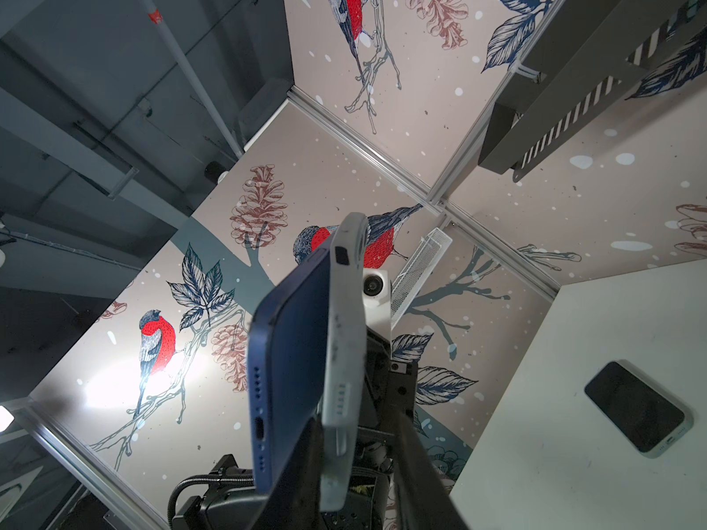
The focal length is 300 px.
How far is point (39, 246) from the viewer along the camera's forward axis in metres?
2.047

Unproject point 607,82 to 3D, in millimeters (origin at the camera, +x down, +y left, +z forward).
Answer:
(-156, -233, 267)

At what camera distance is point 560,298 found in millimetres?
762

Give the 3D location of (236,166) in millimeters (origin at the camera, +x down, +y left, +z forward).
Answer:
(-270, 343, 878)

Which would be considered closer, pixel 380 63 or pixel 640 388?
pixel 640 388

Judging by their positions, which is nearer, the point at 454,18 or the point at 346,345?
the point at 346,345

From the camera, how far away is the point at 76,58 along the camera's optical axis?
2.054 metres

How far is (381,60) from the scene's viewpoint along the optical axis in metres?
0.627

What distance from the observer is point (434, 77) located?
22.77 inches

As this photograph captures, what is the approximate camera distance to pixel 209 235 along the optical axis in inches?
33.16

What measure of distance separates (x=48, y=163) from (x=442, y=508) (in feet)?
10.742

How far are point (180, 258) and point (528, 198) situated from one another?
890mm

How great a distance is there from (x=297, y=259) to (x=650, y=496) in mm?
761

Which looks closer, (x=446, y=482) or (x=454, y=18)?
(x=454, y=18)

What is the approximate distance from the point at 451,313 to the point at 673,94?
58.5 centimetres

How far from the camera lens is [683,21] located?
0.220 meters

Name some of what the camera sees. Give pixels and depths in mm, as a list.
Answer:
- dark blue slab phone (293,349): 99 mm

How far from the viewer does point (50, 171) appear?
229.7 cm
